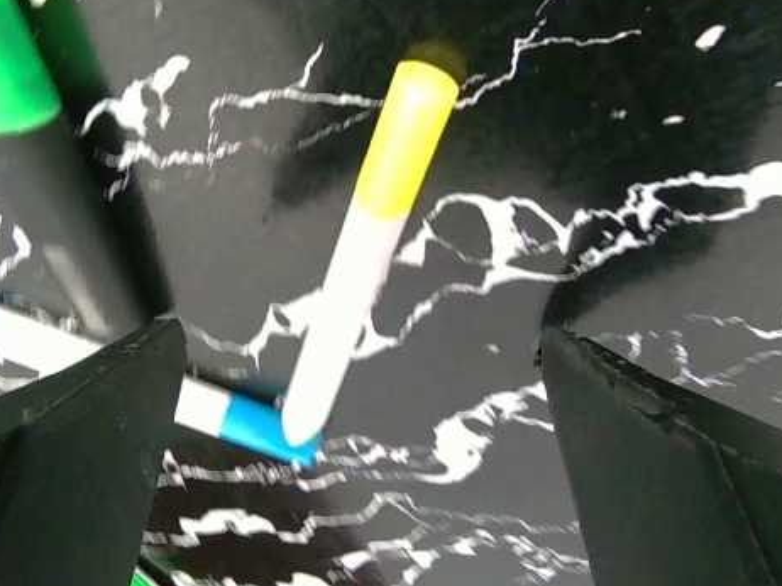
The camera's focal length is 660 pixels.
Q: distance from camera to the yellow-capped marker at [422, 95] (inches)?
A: 4.8 in
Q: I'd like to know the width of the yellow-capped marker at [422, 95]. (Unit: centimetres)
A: 1.3 cm
